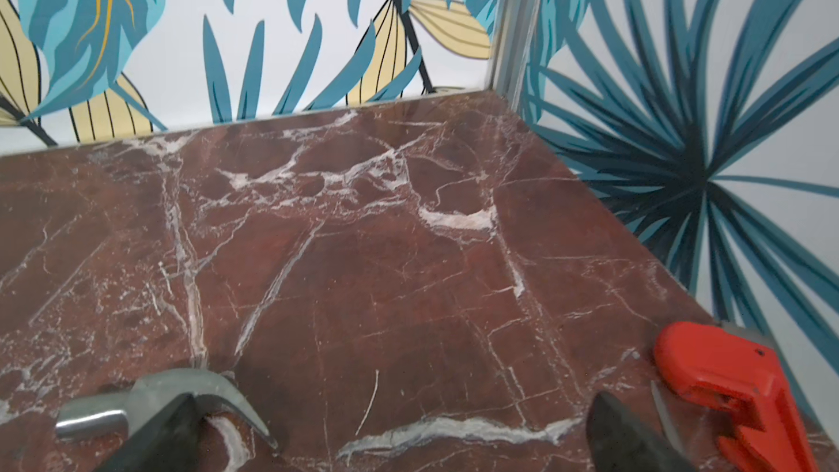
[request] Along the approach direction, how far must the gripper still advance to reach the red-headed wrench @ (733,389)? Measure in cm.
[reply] 7.6
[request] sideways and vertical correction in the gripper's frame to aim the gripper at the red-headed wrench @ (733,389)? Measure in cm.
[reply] 17.7 to the right and 8.9 down
